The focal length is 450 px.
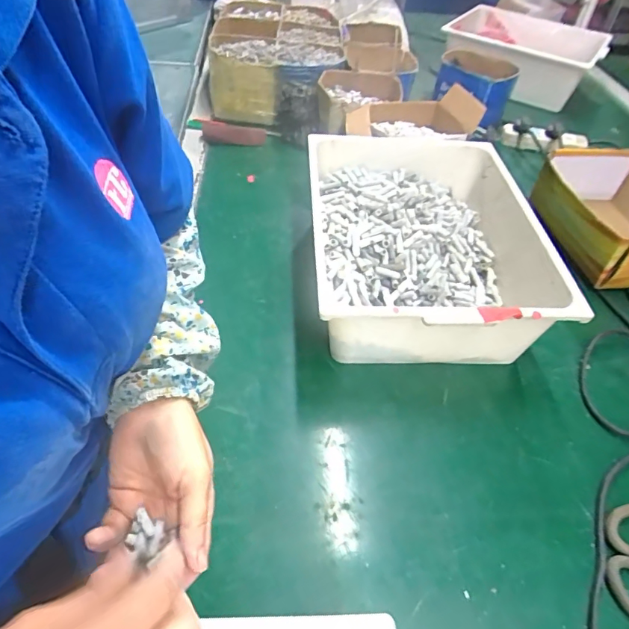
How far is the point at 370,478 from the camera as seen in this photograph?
458 millimetres

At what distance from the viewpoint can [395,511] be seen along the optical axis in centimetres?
43.7

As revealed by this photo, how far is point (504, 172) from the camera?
651mm

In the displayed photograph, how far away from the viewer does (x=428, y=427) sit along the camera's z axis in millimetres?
490

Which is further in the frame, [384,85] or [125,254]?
[384,85]

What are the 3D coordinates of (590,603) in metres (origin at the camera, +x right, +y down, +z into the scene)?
(0.236, 0.246, 0.384)

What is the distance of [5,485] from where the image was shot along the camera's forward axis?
0.598ft

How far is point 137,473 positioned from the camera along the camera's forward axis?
11.77 inches

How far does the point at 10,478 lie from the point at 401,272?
465 mm

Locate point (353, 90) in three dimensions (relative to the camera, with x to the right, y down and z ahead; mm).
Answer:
(76, -436, 876)

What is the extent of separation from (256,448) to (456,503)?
0.671 ft

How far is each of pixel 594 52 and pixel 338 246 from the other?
1.084m

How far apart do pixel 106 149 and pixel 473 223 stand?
23.06 inches

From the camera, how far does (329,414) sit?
1.650ft

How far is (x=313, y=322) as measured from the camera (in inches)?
22.90

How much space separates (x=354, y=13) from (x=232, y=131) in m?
0.586

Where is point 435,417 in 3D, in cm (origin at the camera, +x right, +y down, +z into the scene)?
(13.5, 11.5, 49.9)

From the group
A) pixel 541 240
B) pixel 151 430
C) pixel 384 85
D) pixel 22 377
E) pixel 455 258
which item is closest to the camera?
pixel 22 377

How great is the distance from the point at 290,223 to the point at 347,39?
58.9 cm

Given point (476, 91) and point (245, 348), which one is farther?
point (476, 91)

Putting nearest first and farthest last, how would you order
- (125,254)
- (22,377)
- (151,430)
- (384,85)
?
1. (22,377)
2. (125,254)
3. (151,430)
4. (384,85)

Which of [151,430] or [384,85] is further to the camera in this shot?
[384,85]

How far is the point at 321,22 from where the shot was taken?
110.1cm
